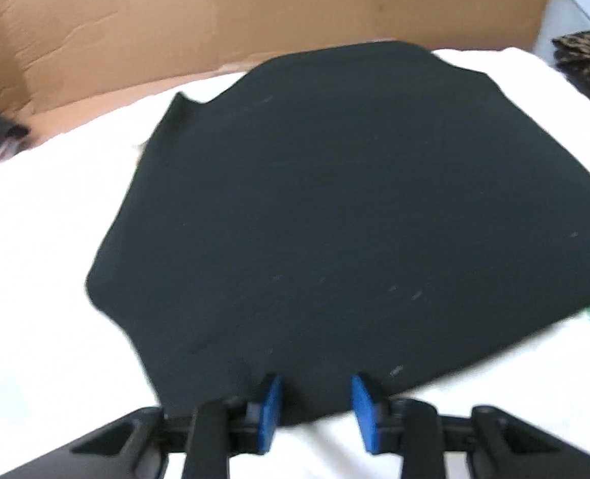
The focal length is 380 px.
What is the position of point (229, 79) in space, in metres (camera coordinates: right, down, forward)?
(-0.072, -0.176, 0.386)

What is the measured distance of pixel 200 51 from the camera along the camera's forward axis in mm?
451

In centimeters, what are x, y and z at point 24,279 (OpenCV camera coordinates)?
(-19.3, 1.9, 22.1)

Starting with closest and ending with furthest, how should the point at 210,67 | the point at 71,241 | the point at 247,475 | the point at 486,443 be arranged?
the point at 486,443, the point at 247,475, the point at 71,241, the point at 210,67

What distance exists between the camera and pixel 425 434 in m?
0.080

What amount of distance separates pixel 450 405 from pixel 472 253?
0.083 meters

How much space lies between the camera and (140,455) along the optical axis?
7.1 centimetres

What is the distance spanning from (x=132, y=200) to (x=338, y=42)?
342 millimetres

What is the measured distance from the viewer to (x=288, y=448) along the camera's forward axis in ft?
0.472

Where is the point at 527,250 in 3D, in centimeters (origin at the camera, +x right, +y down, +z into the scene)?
(13.2, 0.2, 18.9)

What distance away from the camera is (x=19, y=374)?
0.561 feet

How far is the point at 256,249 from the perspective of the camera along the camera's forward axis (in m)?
0.201

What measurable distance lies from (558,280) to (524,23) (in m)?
0.404

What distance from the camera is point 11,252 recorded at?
241 mm

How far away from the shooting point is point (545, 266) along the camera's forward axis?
0.183 meters

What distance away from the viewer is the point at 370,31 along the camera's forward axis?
1.394 feet

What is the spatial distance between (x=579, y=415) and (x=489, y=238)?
0.110m

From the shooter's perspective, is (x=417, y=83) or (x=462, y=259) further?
(x=417, y=83)

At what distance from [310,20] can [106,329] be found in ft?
1.364

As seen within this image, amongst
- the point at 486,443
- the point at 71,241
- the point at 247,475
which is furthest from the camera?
the point at 71,241

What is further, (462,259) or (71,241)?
(71,241)

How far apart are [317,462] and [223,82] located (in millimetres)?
368

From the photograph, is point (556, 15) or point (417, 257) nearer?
point (417, 257)
